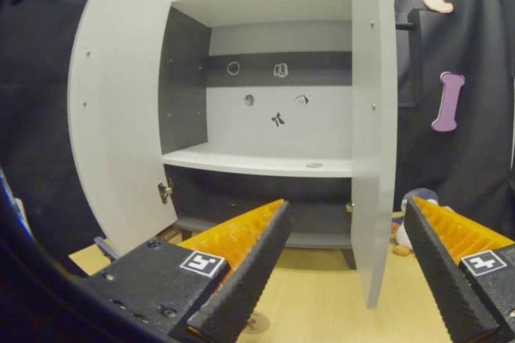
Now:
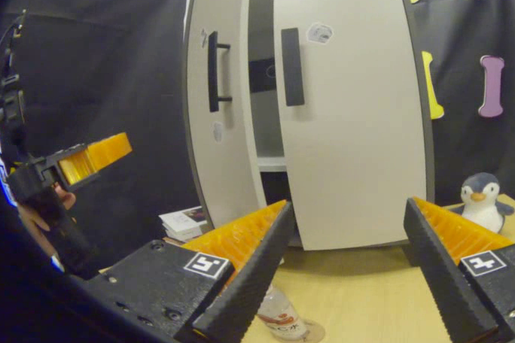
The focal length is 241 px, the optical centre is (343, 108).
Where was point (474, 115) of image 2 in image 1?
[426, 128]
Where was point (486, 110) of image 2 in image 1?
[439, 124]
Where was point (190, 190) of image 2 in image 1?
hidden
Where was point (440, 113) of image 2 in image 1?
hidden
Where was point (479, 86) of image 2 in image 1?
[436, 101]
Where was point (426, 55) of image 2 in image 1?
hidden
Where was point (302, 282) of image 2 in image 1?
hidden
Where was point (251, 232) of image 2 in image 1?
on the gripper
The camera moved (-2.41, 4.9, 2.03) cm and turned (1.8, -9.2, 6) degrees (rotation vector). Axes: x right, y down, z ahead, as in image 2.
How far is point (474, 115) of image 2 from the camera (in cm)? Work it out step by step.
In image 1: (426, 128)
Lens distortion: too large to triangulate
Depth by eye ≈ 89.8 cm
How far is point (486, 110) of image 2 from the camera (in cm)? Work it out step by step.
In image 1: (439, 124)
Lens distortion: too large to triangulate
Depth by eye ≈ 88.7 cm
